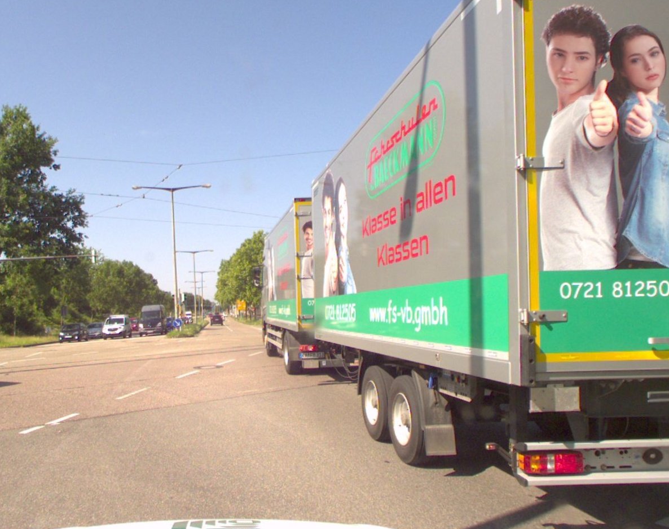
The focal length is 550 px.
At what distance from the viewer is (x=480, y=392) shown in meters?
5.14

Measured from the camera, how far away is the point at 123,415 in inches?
308

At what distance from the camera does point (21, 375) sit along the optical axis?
1375 cm

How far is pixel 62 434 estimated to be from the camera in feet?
21.6

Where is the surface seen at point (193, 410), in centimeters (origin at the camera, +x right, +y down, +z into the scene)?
(-224, 227, 826)

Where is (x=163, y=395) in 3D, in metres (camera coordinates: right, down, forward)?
(-3.24, 2.44, 9.79)

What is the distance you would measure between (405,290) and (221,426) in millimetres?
3410

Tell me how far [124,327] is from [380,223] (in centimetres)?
3861

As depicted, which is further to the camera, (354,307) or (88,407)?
(88,407)

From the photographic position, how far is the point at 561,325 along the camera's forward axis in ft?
10.7

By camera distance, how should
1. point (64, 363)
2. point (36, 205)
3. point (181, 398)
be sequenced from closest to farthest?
1. point (181, 398)
2. point (64, 363)
3. point (36, 205)

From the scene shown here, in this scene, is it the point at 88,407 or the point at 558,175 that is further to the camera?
the point at 88,407

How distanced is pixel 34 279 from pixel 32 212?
898 centimetres

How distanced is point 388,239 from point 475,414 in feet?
5.84

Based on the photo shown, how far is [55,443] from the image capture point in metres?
6.18

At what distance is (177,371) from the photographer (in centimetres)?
1376

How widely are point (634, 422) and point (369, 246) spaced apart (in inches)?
116

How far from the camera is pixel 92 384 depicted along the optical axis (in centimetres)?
1149

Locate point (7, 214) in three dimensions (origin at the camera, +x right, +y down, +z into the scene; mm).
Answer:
(-29986, -4763, 45626)

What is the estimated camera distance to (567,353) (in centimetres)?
327

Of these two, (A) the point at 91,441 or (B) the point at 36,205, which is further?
(B) the point at 36,205

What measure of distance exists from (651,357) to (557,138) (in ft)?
4.11

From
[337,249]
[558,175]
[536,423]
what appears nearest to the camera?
[558,175]
